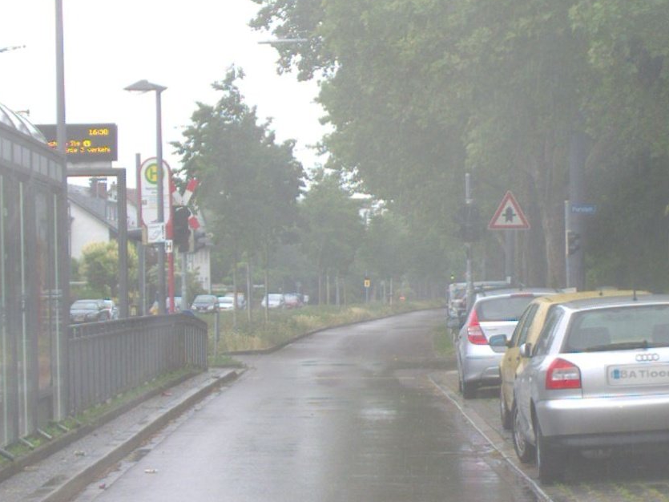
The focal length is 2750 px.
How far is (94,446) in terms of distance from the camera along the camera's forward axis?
2473 centimetres

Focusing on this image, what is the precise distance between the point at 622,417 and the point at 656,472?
1.61 meters

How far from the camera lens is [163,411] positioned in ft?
104

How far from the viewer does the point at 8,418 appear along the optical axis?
2028 cm

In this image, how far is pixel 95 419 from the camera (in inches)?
1019

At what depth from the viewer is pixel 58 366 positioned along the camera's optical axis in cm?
2332

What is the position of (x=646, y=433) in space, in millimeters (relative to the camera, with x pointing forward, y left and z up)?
(20803, -2365, -1376)

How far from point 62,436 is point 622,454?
16.4ft

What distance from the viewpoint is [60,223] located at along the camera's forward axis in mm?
23451

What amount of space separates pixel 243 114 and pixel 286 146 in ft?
4.70

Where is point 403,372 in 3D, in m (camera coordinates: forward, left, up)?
(50.88, -1.27, -2.23)

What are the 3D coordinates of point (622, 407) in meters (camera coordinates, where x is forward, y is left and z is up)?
(20.80, -2.18, -1.18)

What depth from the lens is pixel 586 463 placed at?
21.3 metres

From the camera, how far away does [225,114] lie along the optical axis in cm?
7316

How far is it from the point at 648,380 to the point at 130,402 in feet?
34.1

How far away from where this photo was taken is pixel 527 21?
44.1 metres
